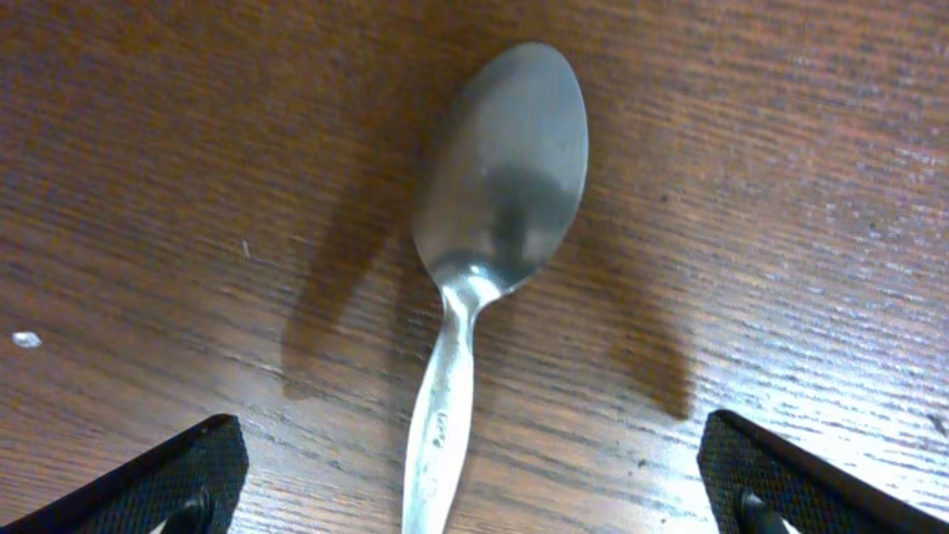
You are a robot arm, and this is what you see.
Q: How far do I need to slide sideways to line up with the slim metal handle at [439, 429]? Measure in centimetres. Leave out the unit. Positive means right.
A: -0.7
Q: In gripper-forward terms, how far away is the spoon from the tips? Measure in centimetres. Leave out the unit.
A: 1.2
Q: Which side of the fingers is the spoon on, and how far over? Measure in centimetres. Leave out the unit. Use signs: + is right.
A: +0.6
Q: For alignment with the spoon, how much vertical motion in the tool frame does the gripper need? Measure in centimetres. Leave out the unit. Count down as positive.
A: -5.2
